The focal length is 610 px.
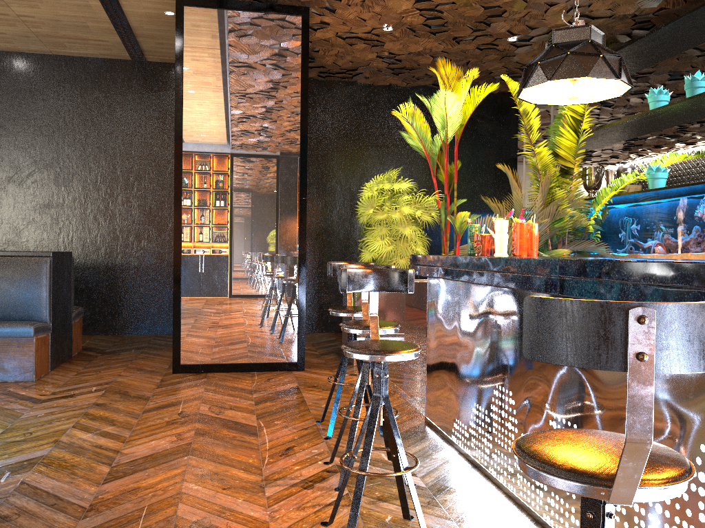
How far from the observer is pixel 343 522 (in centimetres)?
266

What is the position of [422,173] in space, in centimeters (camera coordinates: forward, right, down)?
(905, 104, -134)

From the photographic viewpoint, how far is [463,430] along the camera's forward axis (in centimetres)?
364

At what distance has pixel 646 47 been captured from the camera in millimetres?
6593

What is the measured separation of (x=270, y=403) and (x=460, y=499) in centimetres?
213

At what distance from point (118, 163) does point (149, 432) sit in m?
5.30

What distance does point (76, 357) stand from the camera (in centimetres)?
653

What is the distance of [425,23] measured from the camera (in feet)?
21.3

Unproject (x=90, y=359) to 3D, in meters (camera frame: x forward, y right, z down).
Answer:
(6.46, -2.77, 1.01)

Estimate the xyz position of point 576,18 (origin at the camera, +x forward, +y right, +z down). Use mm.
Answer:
(3333, 1223, -1340)

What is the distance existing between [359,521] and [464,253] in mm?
4954

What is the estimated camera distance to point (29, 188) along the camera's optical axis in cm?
804

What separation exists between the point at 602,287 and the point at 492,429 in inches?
54.2

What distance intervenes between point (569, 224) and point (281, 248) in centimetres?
321

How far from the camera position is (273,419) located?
4251 millimetres

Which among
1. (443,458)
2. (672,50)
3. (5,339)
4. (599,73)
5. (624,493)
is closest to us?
(624,493)

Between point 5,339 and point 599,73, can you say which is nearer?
point 599,73

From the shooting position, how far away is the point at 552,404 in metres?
2.57

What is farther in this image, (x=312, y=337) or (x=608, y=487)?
(x=312, y=337)

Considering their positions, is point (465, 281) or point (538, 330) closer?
point (538, 330)

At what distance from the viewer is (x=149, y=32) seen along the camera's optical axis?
283 inches

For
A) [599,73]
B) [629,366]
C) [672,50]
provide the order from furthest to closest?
[672,50]
[599,73]
[629,366]

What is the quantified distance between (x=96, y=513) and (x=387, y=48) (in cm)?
608
